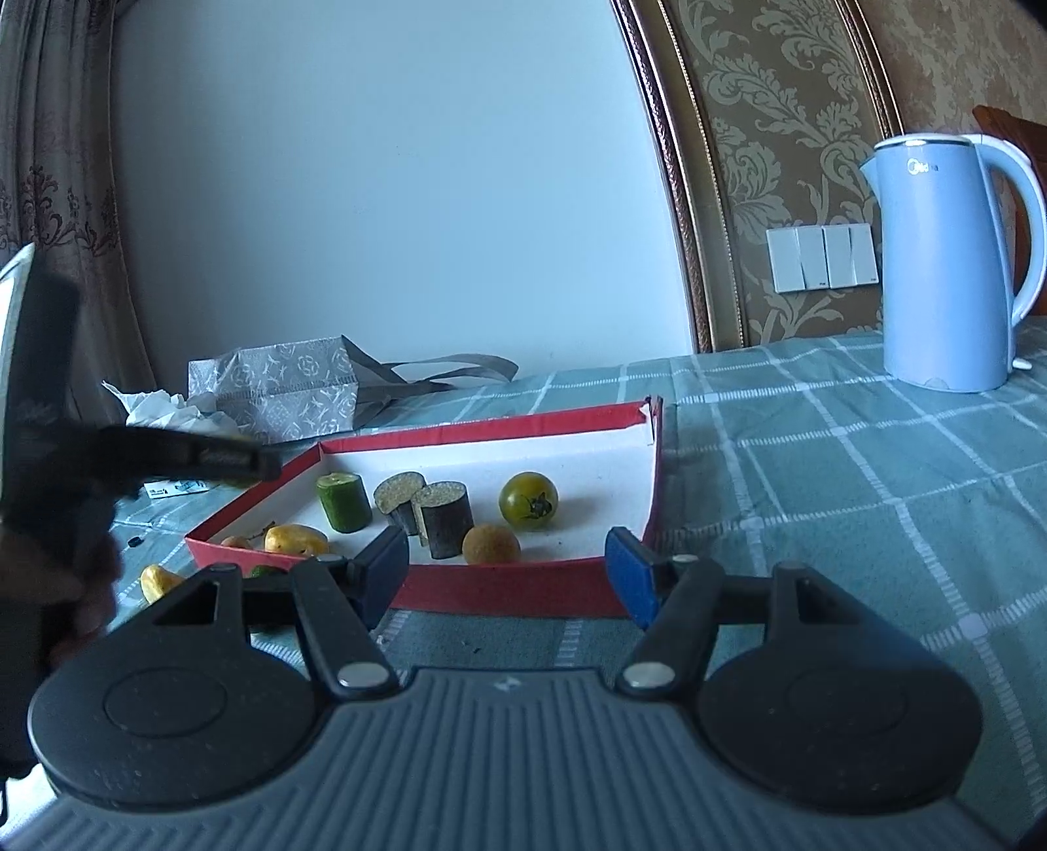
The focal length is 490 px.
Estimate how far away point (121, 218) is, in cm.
93.3
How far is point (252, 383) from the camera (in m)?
0.59
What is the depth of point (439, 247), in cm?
78.5
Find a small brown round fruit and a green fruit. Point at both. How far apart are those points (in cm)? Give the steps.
Small brown round fruit: at (489, 544), depth: about 24.2 cm
Green fruit: at (529, 501), depth: about 27.5 cm
Difference across the image: about 2.8 cm
Depth difference = 27.5 - 24.2 = 3.3 cm
Distance = sqrt(difference across the image^2 + depth difference^2) = sqrt(2.8^2 + 3.3^2) = 4.3 cm
